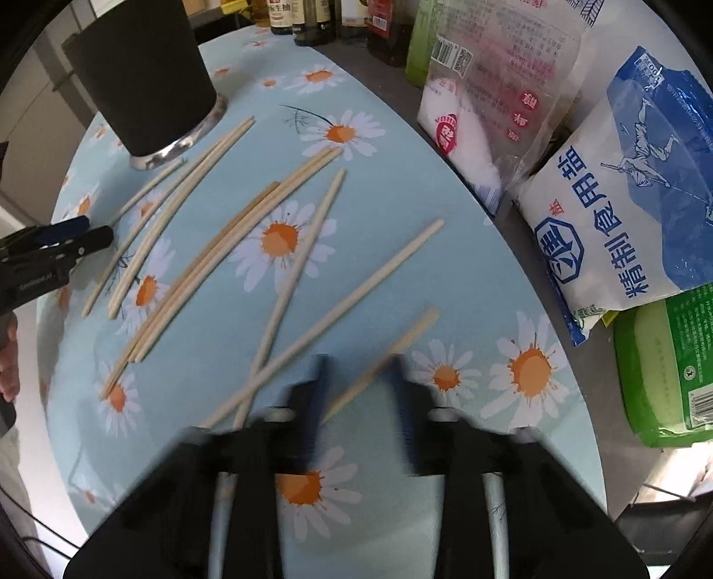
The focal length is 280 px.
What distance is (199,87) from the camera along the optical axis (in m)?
0.157

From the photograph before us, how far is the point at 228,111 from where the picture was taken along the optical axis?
198 mm

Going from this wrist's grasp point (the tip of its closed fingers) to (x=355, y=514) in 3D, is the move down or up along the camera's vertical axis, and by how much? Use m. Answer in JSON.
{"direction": "down", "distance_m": 0.071}

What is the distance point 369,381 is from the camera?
0.126m

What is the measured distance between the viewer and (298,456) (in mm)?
66

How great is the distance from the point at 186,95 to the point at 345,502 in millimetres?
304

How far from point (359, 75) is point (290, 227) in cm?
19.9

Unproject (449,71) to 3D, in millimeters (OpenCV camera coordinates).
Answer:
(58, -140, 121)

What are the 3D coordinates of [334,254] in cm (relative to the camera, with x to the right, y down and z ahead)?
(-1.1, -2.2, 14.7)

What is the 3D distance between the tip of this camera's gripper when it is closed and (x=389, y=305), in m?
0.036

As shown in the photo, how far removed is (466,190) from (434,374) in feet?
0.377

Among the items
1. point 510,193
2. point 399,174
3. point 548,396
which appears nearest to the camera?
point 548,396

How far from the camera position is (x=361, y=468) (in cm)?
11.3

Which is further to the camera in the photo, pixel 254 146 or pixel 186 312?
pixel 254 146

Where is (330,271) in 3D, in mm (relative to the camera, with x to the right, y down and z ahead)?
(-14, -13, 144)

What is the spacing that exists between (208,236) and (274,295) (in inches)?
2.52

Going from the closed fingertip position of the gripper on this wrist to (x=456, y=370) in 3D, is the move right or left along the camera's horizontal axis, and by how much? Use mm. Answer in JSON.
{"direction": "right", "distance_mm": 49}

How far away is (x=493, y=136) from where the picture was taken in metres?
0.123

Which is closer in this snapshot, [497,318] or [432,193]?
[497,318]

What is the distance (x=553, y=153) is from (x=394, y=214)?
0.348ft

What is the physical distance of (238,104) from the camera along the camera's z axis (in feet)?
0.658

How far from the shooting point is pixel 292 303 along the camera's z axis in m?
0.139

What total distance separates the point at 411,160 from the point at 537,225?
0.092m

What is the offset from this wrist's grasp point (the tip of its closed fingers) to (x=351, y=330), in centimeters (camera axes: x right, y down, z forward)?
(-0.3, -2.0, 0.5)

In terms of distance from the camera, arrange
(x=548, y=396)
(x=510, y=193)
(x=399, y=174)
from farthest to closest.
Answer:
(x=399, y=174)
(x=510, y=193)
(x=548, y=396)

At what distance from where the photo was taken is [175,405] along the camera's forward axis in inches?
4.75

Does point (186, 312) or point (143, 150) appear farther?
point (143, 150)
